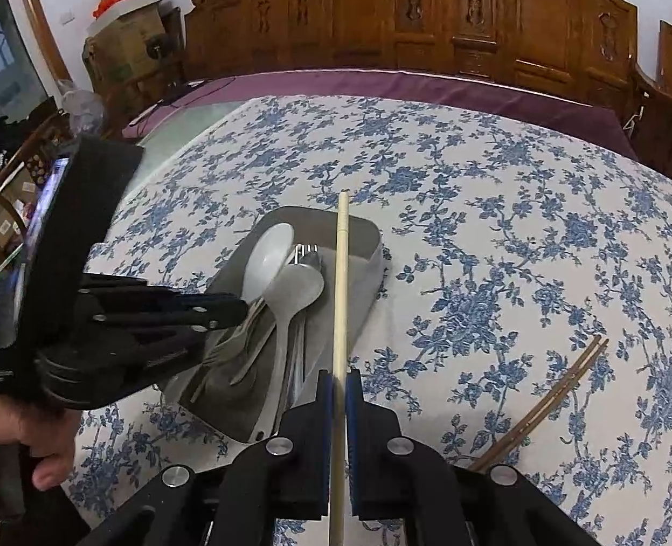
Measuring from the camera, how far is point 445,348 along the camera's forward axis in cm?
25.7

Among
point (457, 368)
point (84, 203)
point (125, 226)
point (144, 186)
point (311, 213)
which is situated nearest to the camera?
point (84, 203)

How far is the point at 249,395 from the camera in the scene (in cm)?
25.6

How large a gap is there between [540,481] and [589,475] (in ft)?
0.151

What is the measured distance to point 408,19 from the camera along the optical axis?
3.090 ft

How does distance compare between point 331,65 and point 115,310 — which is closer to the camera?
point 115,310

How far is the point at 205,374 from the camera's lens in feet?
0.884

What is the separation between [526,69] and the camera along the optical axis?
0.838m

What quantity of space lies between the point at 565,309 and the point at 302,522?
11.32 inches

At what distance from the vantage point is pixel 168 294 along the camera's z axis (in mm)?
193

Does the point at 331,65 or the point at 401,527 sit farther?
the point at 331,65

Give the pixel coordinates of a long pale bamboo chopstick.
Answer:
(340, 281)

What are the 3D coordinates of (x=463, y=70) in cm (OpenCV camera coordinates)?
(44.5, -72.8, 96.1)

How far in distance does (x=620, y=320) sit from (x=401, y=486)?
1.036 feet

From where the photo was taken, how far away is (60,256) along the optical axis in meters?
0.089

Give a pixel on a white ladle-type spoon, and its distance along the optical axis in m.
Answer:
[268,254], 0.238 m

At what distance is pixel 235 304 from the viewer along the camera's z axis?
217 millimetres

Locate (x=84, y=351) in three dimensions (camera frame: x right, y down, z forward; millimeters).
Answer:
(-95, 27, 96)

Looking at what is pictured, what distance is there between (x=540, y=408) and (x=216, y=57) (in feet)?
6.299
